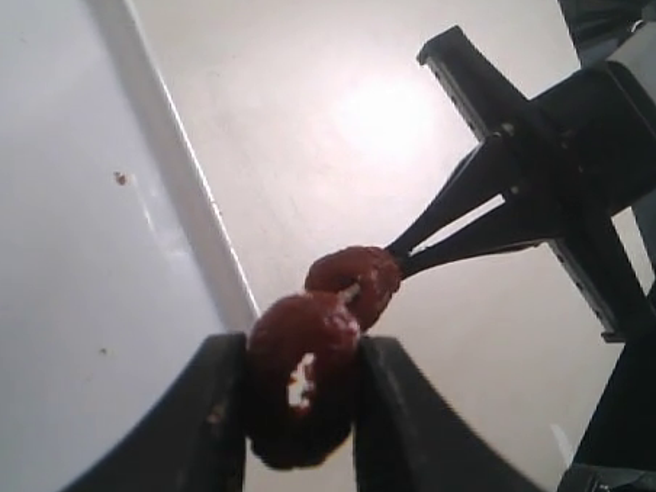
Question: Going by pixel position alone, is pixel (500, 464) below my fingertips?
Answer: yes

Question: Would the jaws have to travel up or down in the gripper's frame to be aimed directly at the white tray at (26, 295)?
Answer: down

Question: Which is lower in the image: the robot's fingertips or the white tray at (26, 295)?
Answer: the robot's fingertips

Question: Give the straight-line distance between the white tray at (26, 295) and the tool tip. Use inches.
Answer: roughly 8.5 in

